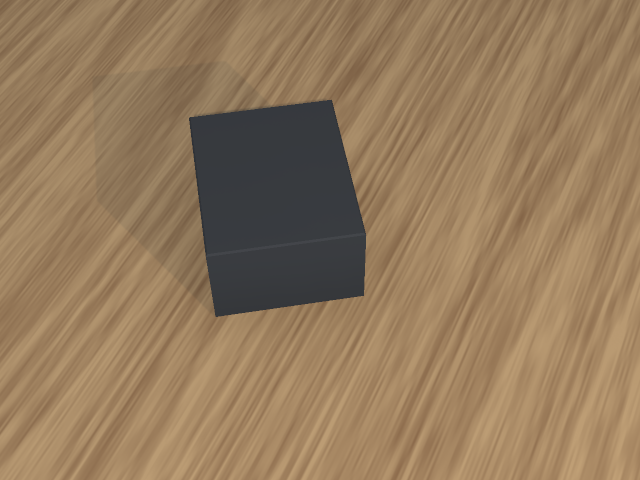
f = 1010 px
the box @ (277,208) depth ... 443 millimetres.
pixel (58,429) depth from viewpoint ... 427 millimetres.
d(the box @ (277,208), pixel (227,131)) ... 54 millimetres.
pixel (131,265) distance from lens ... 482 millimetres.
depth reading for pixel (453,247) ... 487 millimetres.
